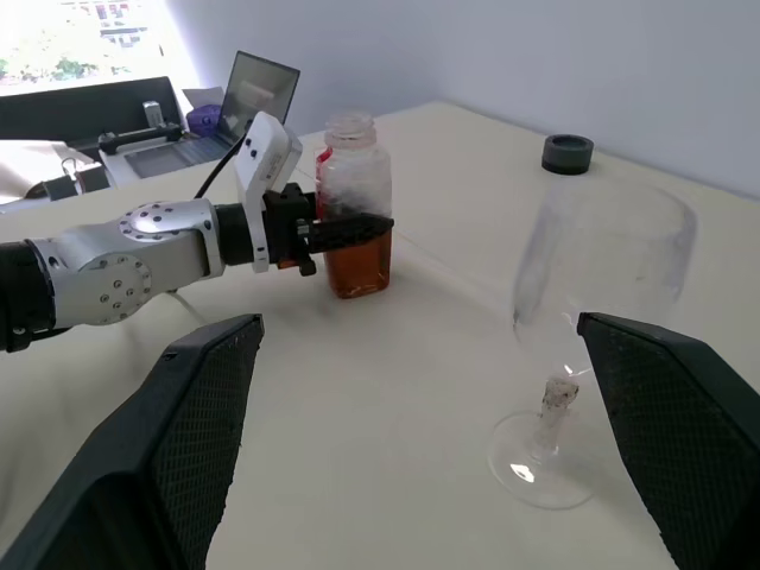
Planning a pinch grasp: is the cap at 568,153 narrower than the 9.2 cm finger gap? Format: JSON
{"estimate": true}
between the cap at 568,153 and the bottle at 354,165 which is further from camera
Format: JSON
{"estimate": "cap"}
